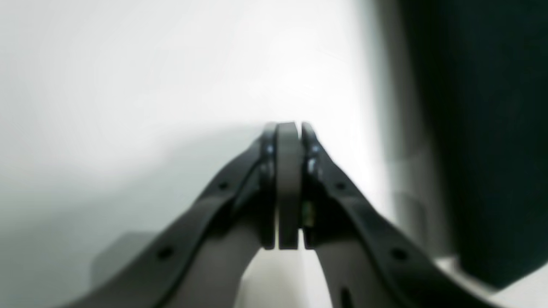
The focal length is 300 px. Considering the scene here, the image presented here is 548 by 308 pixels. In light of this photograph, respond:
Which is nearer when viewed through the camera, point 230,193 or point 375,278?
point 375,278

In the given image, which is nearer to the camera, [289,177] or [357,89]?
[289,177]

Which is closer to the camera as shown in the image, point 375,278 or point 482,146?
point 375,278

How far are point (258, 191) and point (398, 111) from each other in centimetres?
8.3

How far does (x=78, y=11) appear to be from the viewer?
130 mm

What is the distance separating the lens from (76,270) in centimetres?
12.8

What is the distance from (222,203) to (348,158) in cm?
7.6

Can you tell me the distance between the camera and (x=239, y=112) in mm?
132

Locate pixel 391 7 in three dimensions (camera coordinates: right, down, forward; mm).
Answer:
(55, -69, 135)

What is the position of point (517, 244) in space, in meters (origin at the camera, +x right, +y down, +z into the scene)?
(0.121, 0.045, 0.144)

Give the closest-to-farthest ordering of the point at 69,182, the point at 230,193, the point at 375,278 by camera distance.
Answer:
the point at 375,278, the point at 230,193, the point at 69,182

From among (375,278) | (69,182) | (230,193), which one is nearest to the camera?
(375,278)

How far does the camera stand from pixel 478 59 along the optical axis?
0.139 m

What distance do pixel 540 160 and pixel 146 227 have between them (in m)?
0.190

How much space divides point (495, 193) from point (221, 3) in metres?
0.159

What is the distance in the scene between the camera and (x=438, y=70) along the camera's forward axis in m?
0.138

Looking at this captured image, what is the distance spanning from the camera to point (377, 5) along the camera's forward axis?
0.134m

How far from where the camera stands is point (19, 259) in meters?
0.127

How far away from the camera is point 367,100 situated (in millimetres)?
136

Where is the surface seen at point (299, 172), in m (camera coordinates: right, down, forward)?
(0.008, 0.006, 0.098)

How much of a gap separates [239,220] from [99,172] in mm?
78

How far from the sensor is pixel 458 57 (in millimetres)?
138

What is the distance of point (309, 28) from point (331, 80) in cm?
2.6
